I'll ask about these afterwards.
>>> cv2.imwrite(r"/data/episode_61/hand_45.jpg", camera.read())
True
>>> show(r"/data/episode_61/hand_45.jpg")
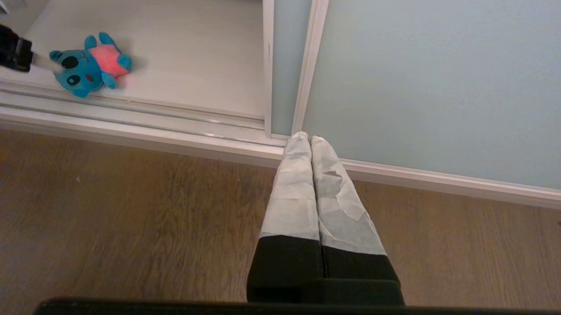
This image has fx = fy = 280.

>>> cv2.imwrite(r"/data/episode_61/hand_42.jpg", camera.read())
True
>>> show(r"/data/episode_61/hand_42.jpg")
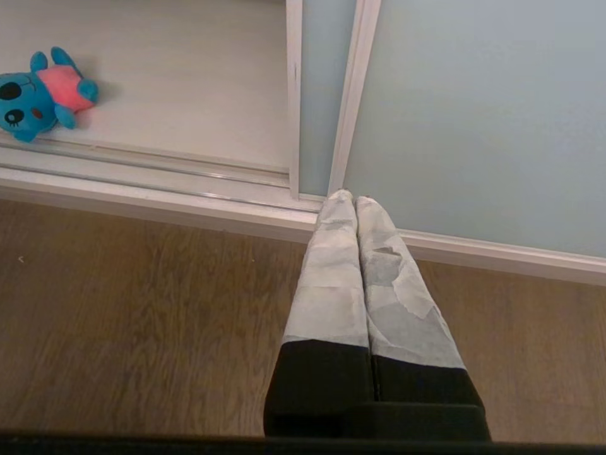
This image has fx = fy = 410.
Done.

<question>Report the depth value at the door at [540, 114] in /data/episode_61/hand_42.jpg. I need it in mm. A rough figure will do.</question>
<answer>Around 391 mm.</answer>
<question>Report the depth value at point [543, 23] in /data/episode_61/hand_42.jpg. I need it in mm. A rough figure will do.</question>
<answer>Around 308 mm.</answer>
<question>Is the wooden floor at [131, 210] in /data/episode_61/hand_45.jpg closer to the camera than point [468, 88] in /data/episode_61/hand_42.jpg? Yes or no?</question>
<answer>No.</answer>
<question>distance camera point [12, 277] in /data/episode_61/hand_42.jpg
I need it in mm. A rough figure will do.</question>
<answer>Around 694 mm.</answer>
